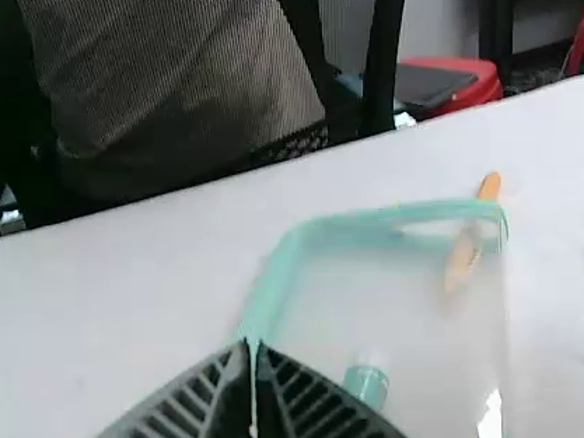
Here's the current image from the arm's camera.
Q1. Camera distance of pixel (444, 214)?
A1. It's 16.2 inches away.

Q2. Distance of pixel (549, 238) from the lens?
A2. Roughly 14.7 inches.

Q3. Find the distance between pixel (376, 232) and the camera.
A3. Looks like 16.5 inches.

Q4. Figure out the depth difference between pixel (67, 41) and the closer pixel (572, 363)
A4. Depth difference is 13.4 inches.

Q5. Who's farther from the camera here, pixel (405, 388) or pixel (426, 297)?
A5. My answer is pixel (426, 297).

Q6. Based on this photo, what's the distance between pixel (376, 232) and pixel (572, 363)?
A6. Best guess: 6.2 inches.

